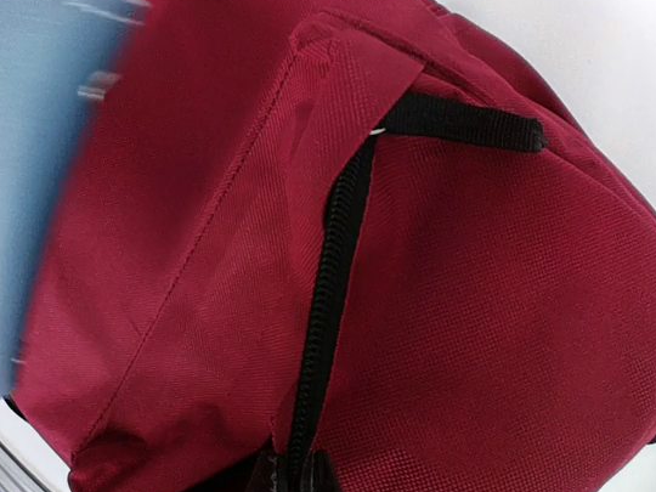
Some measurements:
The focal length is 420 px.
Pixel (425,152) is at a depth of 5 in.
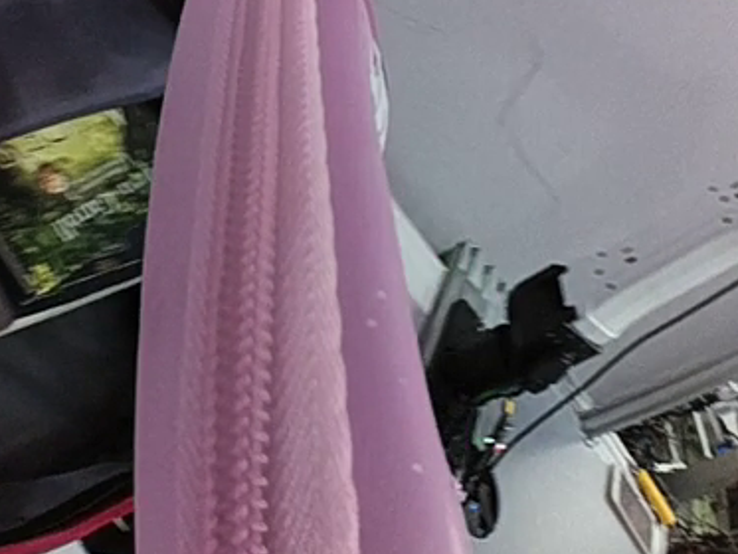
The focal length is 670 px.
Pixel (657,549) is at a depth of 35 in.
